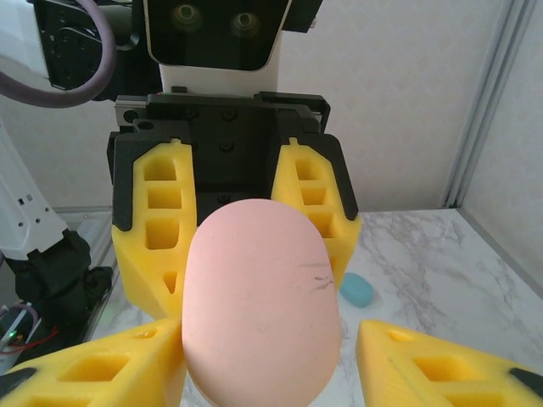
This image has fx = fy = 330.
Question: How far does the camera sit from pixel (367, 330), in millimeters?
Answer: ~83 millimeters.

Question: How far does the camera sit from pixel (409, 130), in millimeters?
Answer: ~724 millimeters.

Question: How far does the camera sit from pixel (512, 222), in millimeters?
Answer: ~641 millimeters.

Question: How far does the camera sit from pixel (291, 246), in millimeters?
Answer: ~92 millimeters.

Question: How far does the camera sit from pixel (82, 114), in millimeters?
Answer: ~653 millimeters.

